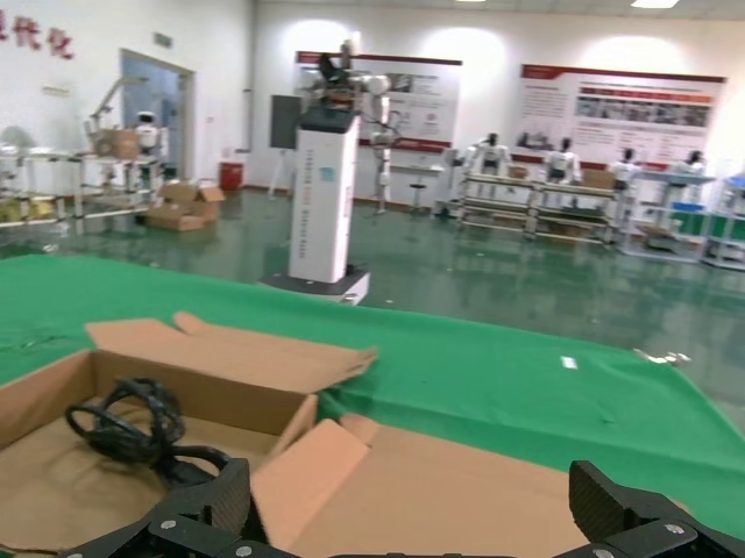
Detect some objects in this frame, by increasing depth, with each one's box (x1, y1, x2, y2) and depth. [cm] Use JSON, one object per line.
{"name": "small cardboard box", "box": [253, 415, 587, 558], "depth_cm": 36.3}
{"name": "black cable", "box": [65, 378, 230, 488], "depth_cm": 36.4}
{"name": "small cardboard box", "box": [0, 314, 376, 551], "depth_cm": 43.8}
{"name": "white humanoid robot", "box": [262, 41, 397, 305], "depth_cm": 257.9}
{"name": "small cardboard box", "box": [94, 130, 140, 160], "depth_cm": 437.5}
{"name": "small cardboard box", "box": [147, 203, 205, 231], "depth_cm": 474.1}
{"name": "white humanoid robot", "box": [135, 112, 169, 158], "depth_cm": 496.6}
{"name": "white humanoid robot", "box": [655, 150, 705, 229], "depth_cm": 580.0}
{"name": "white humanoid robot", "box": [608, 149, 641, 230], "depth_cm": 591.4}
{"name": "small cardboard box", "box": [582, 170, 616, 191], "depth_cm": 600.6}
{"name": "wall poster", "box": [513, 65, 726, 170], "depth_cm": 606.9}
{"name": "white humanoid robot", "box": [544, 138, 582, 207], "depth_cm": 609.6}
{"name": "metal workbench", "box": [459, 174, 535, 235], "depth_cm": 629.0}
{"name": "small cardboard box", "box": [508, 165, 530, 180], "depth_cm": 634.0}
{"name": "white humanoid robot", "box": [463, 133, 512, 199], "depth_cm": 635.8}
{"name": "wall poster", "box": [296, 51, 462, 152], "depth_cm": 655.6}
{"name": "red bin", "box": [220, 162, 243, 191], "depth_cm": 708.2}

